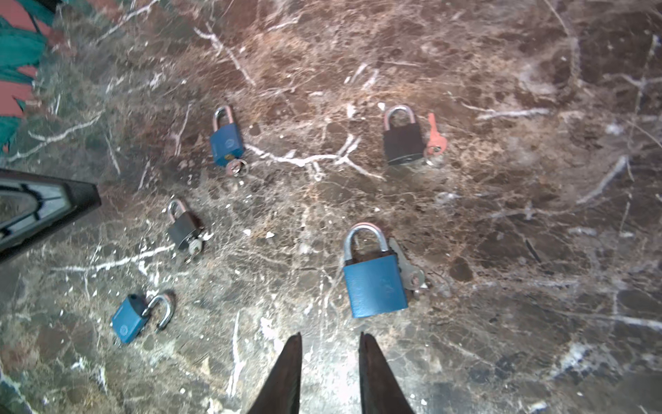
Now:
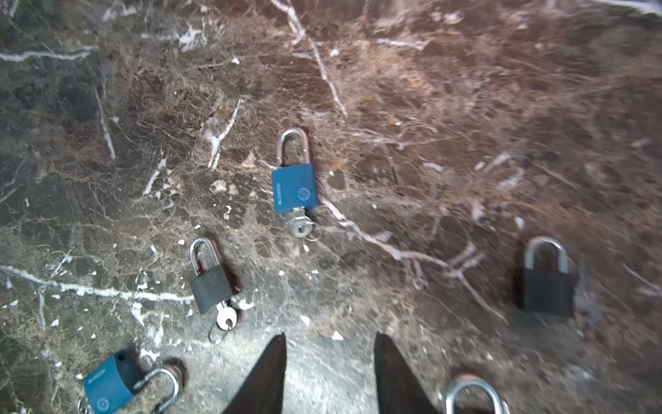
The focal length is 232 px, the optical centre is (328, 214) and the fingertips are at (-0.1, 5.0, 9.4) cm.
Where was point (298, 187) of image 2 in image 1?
[225, 140]
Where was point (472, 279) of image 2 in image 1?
[355, 159]
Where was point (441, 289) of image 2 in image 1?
[334, 175]
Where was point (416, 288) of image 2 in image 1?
[317, 180]
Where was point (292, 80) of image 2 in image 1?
[219, 78]
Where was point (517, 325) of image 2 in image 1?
[392, 179]
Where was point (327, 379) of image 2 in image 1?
[267, 267]
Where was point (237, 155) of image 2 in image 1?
[191, 140]
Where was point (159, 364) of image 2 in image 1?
[157, 295]
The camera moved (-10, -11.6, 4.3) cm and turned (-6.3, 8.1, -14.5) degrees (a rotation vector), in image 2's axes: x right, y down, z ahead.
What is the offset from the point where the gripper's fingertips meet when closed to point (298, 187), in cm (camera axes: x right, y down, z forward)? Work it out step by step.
Match in image 1: (225, 140)
Lens distortion: small
Corrected for the turn = (225, 140) rotated by (6.3, -8.1, 14.5) degrees = (205, 73)
Shift in y = 73 - 187 = -114 px
Pixels from centre = 73 - 214 = -141 px
Depth = (focal length * move down - pixels from centre * move ahead) / shift = (232 * (-11.6) - (-141) * 4.3) / (-114) = (-2691.2 - (-606.3)) / (-114) = -2084.9 / (-114) = 18.3 cm
Right of the camera = (x - centre x) * depth / focal length = (298 - 328) * 18.3 / 232 = -2.4 cm
Down from the camera = (y - centre y) * depth / focal length = (187 - 214) * 18.3 / 232 = -2.1 cm
From the fingertips = (right, down, depth) - fingertips = (-2.4, -2.1, 18.3) - (-0.1, 5.0, 9.4) = (-2.3, -7.1, 8.9) cm
Between the fingers? no
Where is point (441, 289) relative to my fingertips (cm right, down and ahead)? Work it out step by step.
Match in image 1: (334, 175)
Lens distortion: small
Corrected for the turn = (334, 175) rotated by (6.3, -8.1, 14.5) degrees = (314, 147)
Shift in y = 147 - 289 = -142 px
Pixels from centre = 147 - 214 = -67 px
Depth = (focal length * move down - pixels from centre * move ahead) / shift = (232 * (-11.6) - (-67) * 4.3) / (-142) = (-2691.2 - (-288.1)) / (-142) = -2403.1 / (-142) = 16.9 cm
Right of the camera ~ 8.2 cm
Down from the camera ~ 5.1 cm
From the fingertips = (right, down, depth) - fingertips = (8.2, 5.1, 16.9) - (-0.1, 5.0, 9.4) = (8.3, 0.1, 7.5) cm
Between the fingers? no
